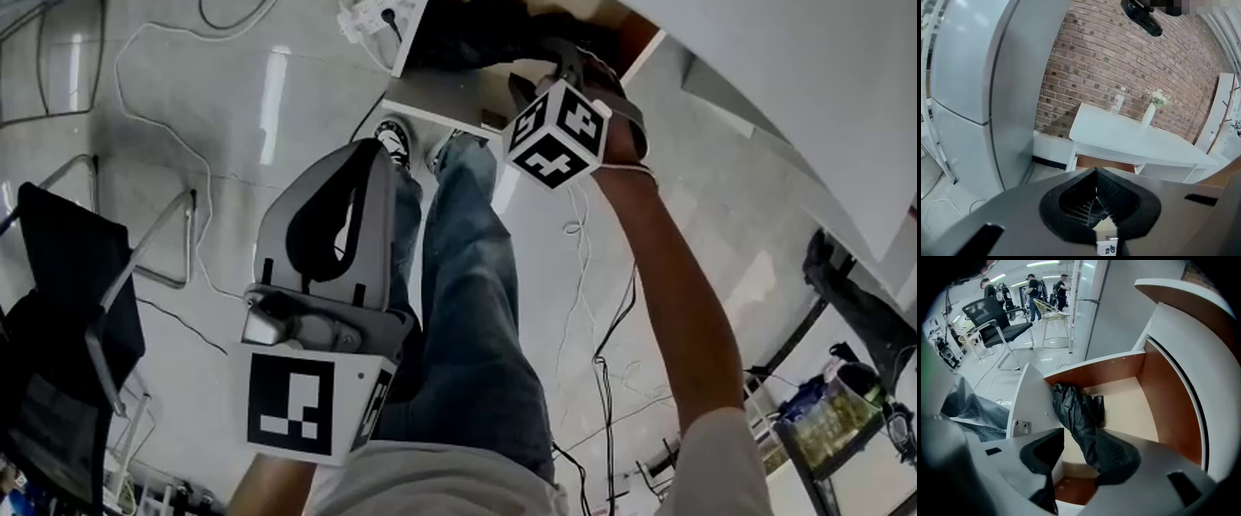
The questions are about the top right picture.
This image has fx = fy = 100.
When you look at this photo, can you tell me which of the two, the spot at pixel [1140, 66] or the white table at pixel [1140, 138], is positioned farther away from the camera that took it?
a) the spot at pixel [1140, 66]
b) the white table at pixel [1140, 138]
a)
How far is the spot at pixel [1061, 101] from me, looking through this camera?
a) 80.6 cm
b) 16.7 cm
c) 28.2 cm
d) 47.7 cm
a)
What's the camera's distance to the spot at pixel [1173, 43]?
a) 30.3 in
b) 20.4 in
b)
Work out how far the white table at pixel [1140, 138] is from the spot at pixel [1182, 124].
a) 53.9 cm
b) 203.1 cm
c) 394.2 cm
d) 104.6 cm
d)
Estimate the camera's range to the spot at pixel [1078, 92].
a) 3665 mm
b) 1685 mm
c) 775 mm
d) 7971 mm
c)
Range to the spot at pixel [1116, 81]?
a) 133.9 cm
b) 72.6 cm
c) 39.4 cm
b)
